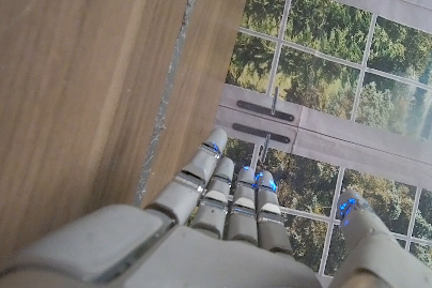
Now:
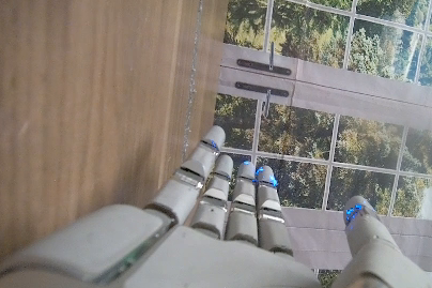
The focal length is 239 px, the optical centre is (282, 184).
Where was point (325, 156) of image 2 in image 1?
[326, 212]
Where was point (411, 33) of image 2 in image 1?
[425, 91]
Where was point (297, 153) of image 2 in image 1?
[294, 206]
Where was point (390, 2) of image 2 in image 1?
[403, 59]
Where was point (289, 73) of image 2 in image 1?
[292, 119]
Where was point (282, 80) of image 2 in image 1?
[284, 126]
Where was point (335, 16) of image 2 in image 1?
[344, 68]
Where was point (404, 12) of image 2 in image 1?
[418, 70]
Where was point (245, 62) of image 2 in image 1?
[245, 104]
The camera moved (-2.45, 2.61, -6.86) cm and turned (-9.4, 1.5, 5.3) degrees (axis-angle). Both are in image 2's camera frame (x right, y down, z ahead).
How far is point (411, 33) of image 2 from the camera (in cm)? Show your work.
Match in image 1: (425, 91)
Lens distortion: small, but non-square pixels can throw off triangulation
Estimated depth ≈ 59.1 cm
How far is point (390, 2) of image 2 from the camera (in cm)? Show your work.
Match in image 1: (403, 59)
Lens distortion: small, but non-square pixels can throw off triangulation
Estimated depth ≈ 57.3 cm
